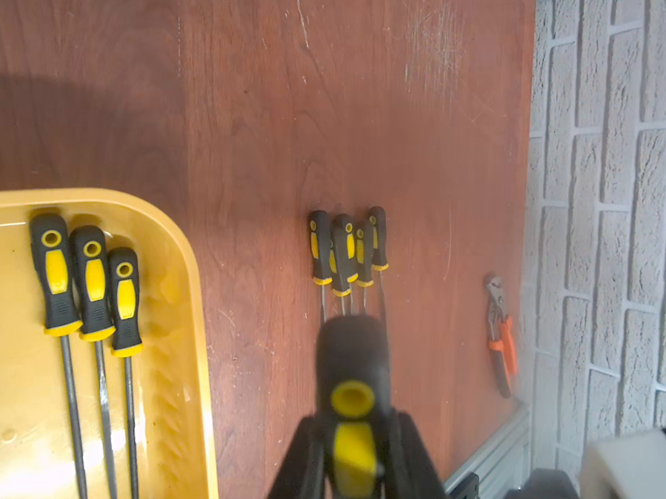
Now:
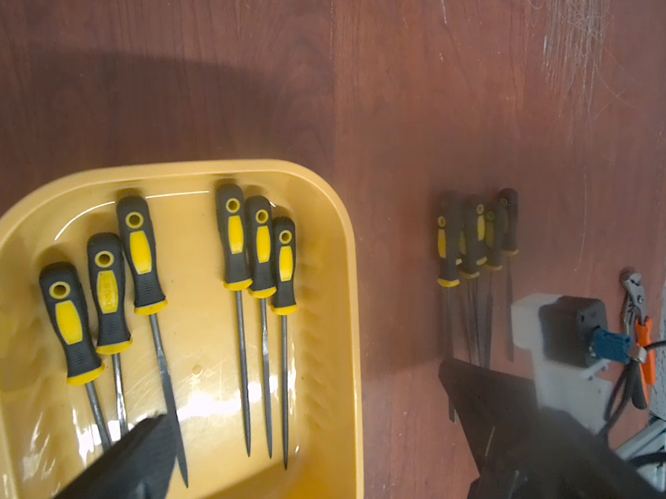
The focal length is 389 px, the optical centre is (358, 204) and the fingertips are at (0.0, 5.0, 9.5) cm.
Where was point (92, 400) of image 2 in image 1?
out of view
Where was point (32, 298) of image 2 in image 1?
out of view
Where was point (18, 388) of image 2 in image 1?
out of view
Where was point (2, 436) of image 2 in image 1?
out of view
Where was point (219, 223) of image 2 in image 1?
[35, 260]
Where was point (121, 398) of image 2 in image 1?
out of view
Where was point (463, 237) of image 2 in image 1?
[333, 256]
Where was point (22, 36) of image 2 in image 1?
out of view
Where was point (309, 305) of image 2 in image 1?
[158, 342]
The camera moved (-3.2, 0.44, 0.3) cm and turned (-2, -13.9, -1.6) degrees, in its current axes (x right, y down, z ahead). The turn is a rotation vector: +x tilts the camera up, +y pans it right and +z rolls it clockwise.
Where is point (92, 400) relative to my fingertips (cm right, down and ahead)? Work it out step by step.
In image 1: out of view, so can't triangulate
Depth ≈ 21.3 cm
Right of the camera ≈ -14.6 cm
Down from the camera ≈ 10.1 cm
Offset = (right, down, depth) - fingertips = (-14.6, 10.1, 21.3) - (0.0, 5.0, 9.5) = (-14.6, 5.1, 11.8) cm
Would closing now pinch that exact spot? no
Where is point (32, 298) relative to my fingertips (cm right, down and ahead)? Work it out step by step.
In image 1: out of view, so can't triangulate
Depth ≈ 18.9 cm
Right of the camera ≈ -15.9 cm
Down from the camera ≈ 4.3 cm
Offset = (right, down, depth) - fingertips = (-15.9, 4.3, 18.9) - (0.0, 5.0, 9.5) = (-15.9, -0.7, 9.4) cm
Would closing now pinch that exact spot? no
